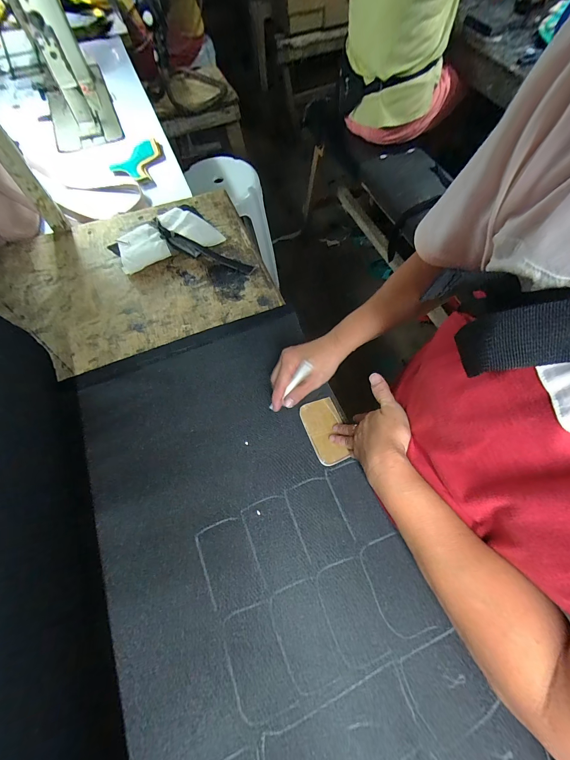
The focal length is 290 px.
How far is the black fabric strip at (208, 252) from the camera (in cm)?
58.2
